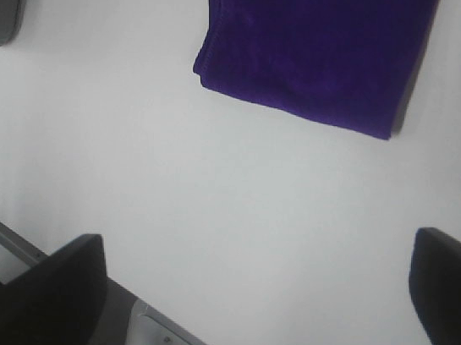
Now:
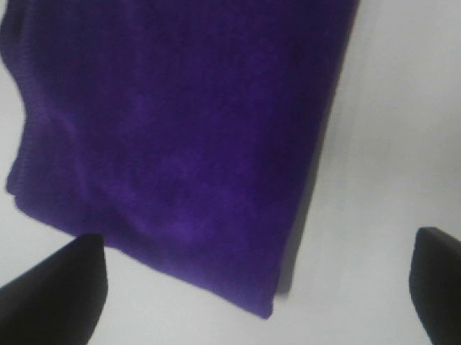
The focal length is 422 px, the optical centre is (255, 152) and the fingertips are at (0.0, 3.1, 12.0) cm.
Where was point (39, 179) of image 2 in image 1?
[220, 60]
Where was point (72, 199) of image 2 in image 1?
[244, 72]
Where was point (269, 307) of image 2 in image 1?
[388, 134]
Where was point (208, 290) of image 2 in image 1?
[343, 127]
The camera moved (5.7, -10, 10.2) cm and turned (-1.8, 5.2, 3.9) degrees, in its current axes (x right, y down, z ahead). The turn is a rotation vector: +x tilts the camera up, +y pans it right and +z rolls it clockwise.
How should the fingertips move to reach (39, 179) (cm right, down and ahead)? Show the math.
Match in image 1: (220, 60)
Lens distortion: small
Corrected for the turn = (220, 60) rotated by (1.8, -5.2, -3.9) degrees = (174, 49)
Shift in x = 174 − 39 = 135 px
Pixels from centre = 174 − 255 = -81 px
Depth = (focal length × move right − pixels from centre × move ahead) ÷ shift = (422 × 5.7 − (-81) × 10.2) ÷ 135 = (2405.4 − (-826.2)) ÷ 135 = 3231.6 ÷ 135 = 23.9 cm
Right of the camera = (x − centre x) × depth ÷ focal length = (39 − 255) × 23.9 ÷ 422 = -12.2 cm
Down from the camera = (y − centre y) × depth ÷ focal length = (179 − 152) × 23.9 ÷ 422 = 1.5 cm
From the fingertips = (right, down, depth) − fingertips = (-12.2, 1.5, 23.9) − (0.0, 3.1, 12.0) = (-12.2, -1.6, 11.9) cm
Between the fingers? no
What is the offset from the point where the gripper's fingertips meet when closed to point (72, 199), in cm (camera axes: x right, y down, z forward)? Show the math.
Match in image 1: (244, 72)
Lens distortion: small
Corrected for the turn = (244, 72) rotated by (1.8, -5.2, -3.9) degrees = (199, 60)
Shift in y = 60 − 199 = -139 px
Pixels from centre = 60 − 152 = -92 px
Depth = (focal length × move down − pixels from centre × move ahead) ÷ shift = (422 × (-10) − (-92) × 10.2) ÷ (-139) = (-4220 − (-938.4)) ÷ (-139) = -3281.6 ÷ (-139) = 23.6 cm
Right of the camera = (x − centre x) × depth ÷ focal length = (72 − 255) × 23.6 ÷ 422 = -10.2 cm
Down from the camera = (y − centre y) × depth ÷ focal length = (199 − 152) × 23.6 ÷ 422 = 2.6 cm
From the fingertips = (right, down, depth) − fingertips = (-10.2, 2.6, 23.6) − (0.0, 3.1, 12.0) = (-10.2, -0.5, 11.6) cm
Between the fingers? no
